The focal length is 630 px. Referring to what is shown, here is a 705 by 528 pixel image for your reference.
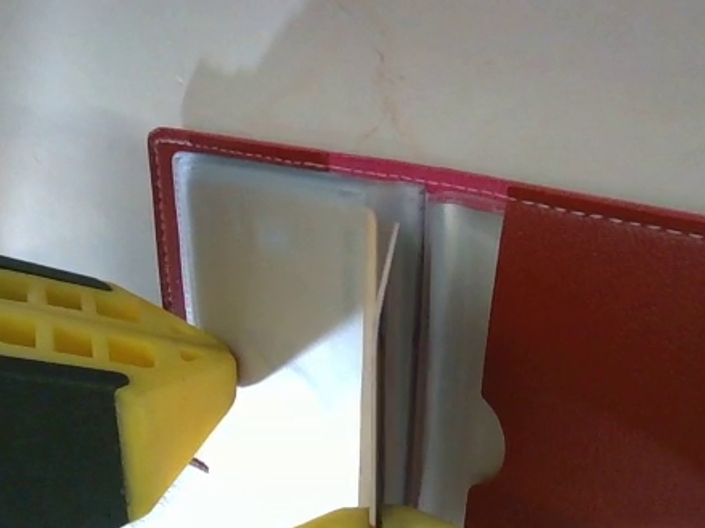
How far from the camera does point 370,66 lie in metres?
0.125

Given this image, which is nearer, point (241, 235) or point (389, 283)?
point (389, 283)

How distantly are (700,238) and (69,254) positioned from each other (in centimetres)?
19.8

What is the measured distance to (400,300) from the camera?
121 millimetres

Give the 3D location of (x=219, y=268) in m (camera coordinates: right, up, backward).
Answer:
(-0.031, -0.001, -0.151)

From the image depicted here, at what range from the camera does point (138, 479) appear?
12.9cm

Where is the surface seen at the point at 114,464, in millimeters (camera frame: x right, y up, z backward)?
(-48, -40, -125)

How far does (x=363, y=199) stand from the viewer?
4.75 inches

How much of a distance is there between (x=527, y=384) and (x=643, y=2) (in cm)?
6.4

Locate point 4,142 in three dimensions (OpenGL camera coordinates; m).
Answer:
(-0.124, 0.043, -0.231)

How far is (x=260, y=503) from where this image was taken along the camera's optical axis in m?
0.177

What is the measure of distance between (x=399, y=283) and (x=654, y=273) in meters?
0.045

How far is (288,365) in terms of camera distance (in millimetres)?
144

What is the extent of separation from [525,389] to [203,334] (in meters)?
0.082

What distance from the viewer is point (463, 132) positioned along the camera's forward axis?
116 millimetres

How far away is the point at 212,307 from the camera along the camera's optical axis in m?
0.157

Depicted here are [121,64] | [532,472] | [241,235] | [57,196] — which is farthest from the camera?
[57,196]

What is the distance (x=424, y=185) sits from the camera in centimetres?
12.1

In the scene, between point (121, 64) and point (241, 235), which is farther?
point (121, 64)

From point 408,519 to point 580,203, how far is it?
5.6 centimetres

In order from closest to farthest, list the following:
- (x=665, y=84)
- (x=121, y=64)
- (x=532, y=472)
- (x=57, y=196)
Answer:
1. (x=665, y=84)
2. (x=532, y=472)
3. (x=121, y=64)
4. (x=57, y=196)

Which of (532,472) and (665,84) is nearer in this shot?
(665,84)
